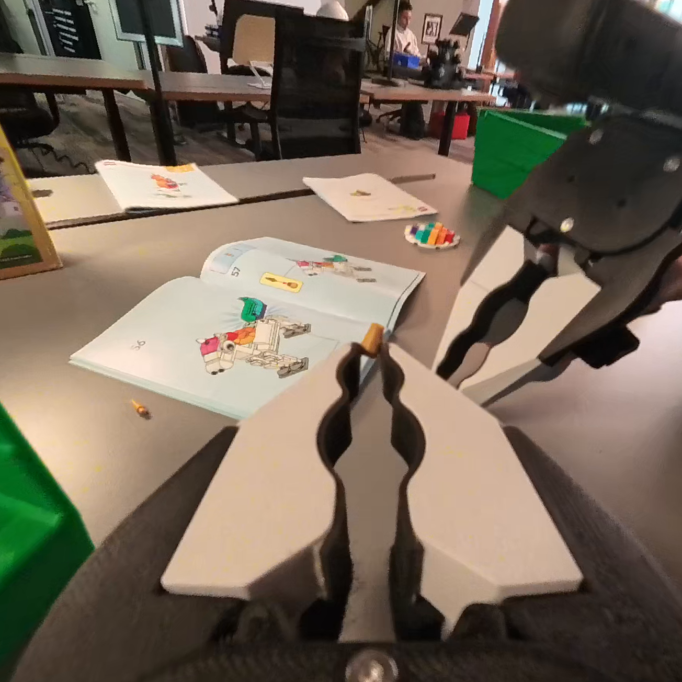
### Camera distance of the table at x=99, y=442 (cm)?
around 22.3 cm

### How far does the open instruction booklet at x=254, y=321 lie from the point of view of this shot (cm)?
around 30.3 cm

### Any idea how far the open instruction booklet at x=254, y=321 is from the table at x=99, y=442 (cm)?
around 12.1 cm

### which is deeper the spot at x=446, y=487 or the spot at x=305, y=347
the spot at x=305, y=347

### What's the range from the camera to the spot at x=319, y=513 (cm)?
around 7.2 cm

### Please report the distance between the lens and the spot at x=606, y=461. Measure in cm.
around 22.3 cm

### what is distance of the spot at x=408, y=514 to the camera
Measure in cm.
around 7.1 cm

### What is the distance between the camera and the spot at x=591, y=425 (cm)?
around 24.7 cm

